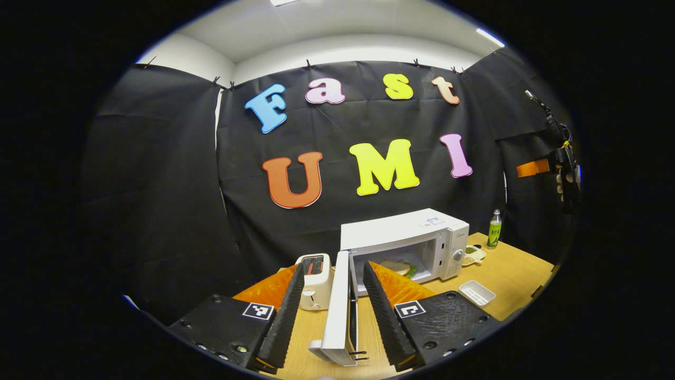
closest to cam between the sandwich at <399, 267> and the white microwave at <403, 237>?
The white microwave is closest.
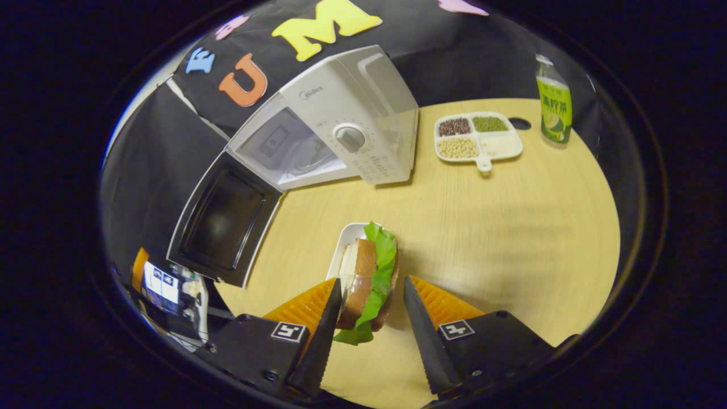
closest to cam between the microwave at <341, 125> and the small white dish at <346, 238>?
The microwave is closest.
